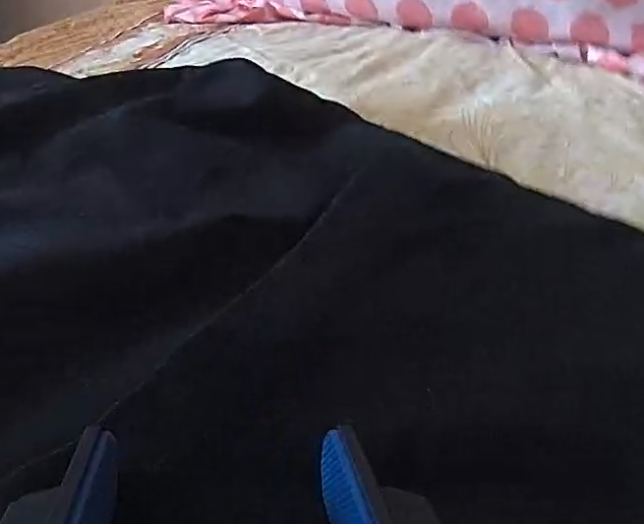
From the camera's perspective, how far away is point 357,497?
3.69 inches

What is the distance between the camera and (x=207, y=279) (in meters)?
0.17

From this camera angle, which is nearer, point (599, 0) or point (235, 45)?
point (599, 0)

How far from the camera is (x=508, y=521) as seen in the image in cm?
11.3

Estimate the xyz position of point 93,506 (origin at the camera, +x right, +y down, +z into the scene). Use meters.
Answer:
(-0.037, 0.041, 0.089)

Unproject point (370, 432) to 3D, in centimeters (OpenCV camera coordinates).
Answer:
(1.1, 3.7, 13.0)

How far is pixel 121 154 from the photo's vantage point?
8.92 inches

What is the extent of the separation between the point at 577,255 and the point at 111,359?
138 millimetres

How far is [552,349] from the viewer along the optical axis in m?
0.15

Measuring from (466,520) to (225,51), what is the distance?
1.196 ft

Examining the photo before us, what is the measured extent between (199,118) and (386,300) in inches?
4.90

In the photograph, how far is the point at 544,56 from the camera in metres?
0.38

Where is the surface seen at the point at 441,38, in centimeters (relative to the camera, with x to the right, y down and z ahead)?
(8.9, -15.7, 40.7)

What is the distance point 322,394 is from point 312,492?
1.01 inches

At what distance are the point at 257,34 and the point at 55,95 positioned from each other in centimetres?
21.1

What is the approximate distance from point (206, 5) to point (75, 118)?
12.13 inches

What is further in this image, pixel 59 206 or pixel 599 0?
pixel 599 0

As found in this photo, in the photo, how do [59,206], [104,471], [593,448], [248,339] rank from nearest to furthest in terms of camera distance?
[104,471]
[593,448]
[248,339]
[59,206]

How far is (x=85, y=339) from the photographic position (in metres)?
0.15

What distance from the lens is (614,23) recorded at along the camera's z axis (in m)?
0.36

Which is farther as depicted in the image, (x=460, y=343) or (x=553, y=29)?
(x=553, y=29)

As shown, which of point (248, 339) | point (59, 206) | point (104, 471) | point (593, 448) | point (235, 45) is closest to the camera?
point (104, 471)

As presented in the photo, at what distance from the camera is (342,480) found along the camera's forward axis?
102 millimetres
